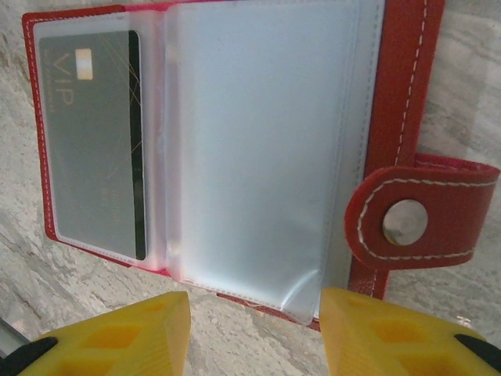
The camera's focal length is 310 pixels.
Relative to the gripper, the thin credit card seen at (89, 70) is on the left.
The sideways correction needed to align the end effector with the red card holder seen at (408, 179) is 1.2 inches to the right.
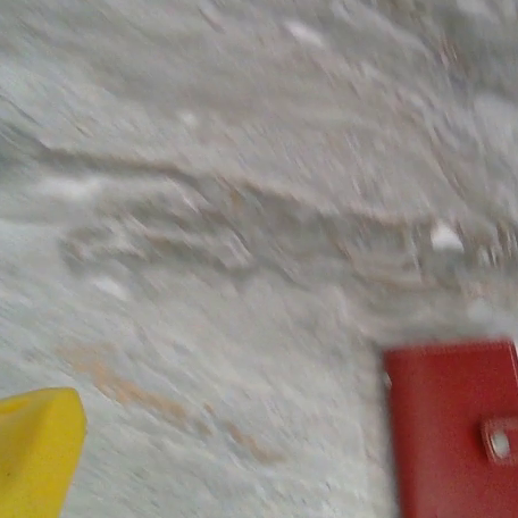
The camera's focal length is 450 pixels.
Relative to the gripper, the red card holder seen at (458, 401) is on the right.
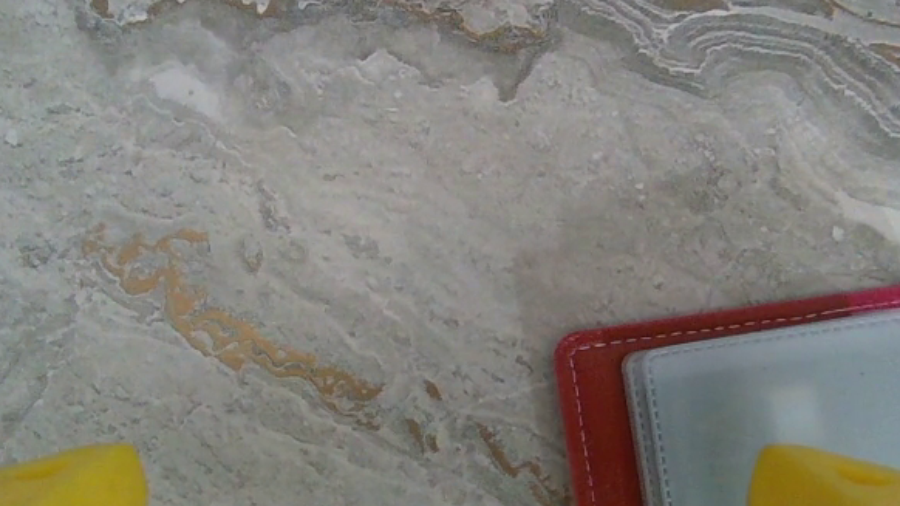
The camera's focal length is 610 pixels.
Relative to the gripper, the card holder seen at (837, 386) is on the right.
